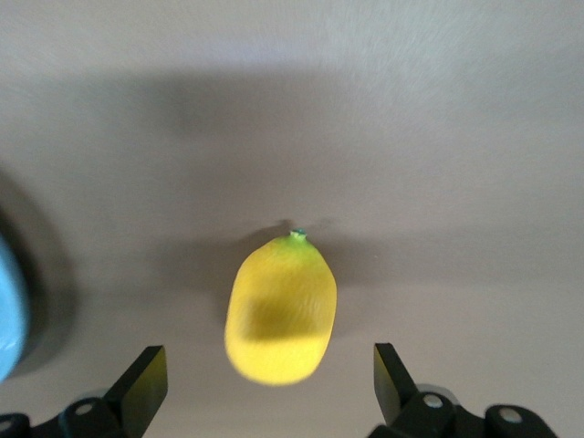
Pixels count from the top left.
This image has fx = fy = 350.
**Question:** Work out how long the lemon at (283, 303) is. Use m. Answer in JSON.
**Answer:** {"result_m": 0.090}

